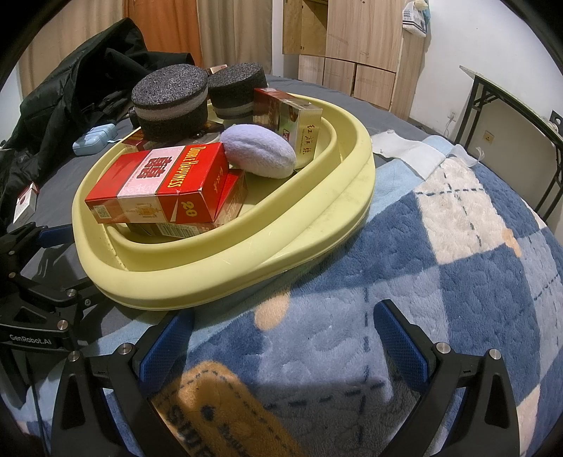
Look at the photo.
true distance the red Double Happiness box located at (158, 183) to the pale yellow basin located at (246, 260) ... 64 millimetres
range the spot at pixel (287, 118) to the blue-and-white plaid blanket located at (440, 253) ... 148 millimetres
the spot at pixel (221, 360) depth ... 86 millimetres
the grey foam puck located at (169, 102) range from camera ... 118 millimetres
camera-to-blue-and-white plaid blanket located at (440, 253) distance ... 111 millimetres
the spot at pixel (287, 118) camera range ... 151 millimetres
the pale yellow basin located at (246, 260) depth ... 90 millimetres
